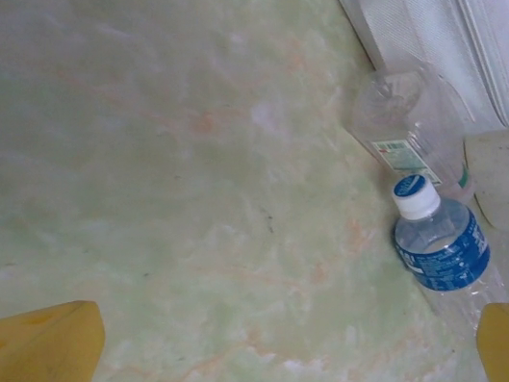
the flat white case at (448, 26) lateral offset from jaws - 11.2cm to the right
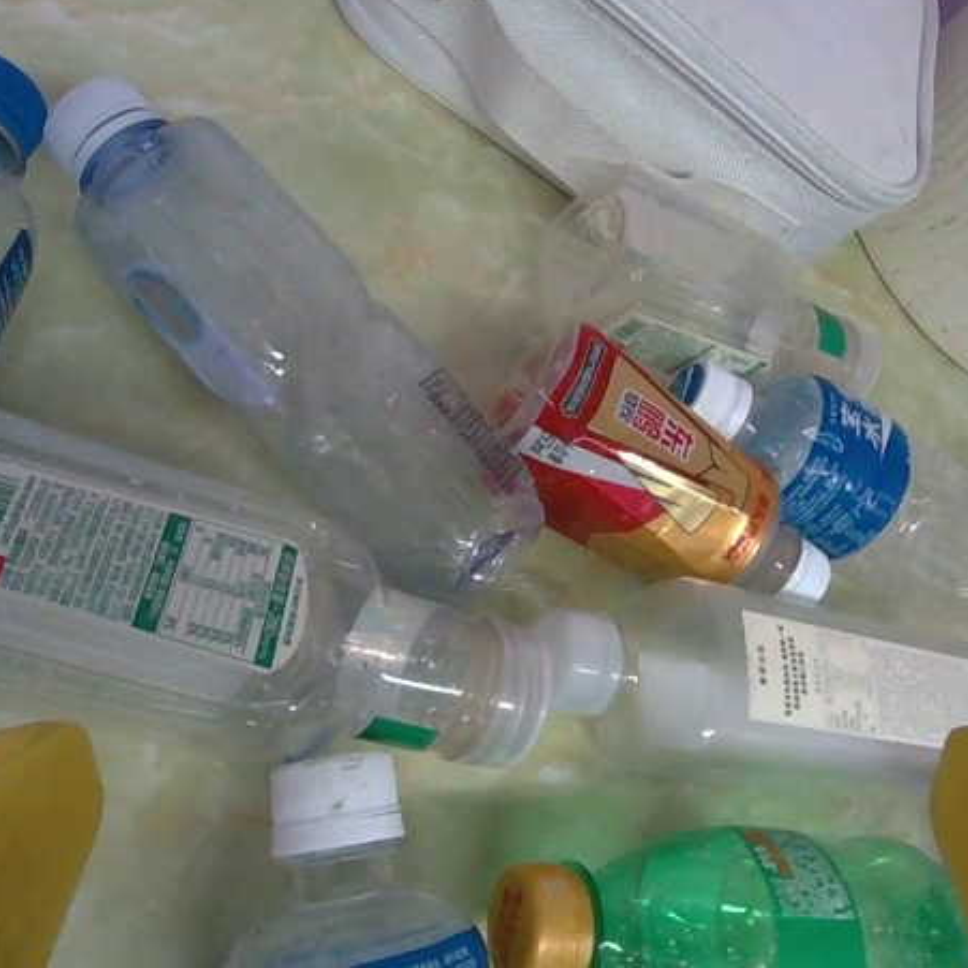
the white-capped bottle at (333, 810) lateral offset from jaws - 4.1cm to the left
